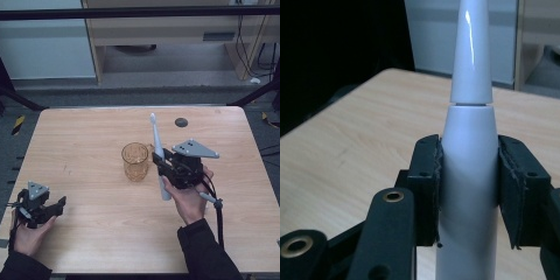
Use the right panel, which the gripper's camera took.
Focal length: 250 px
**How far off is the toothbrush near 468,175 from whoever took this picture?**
0.1 m

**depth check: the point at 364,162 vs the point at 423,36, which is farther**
The point at 423,36

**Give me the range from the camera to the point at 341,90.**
1.6 m

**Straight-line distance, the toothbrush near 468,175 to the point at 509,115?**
0.4 m

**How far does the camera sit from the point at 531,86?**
1.6 m

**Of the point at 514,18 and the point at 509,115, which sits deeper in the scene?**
The point at 514,18

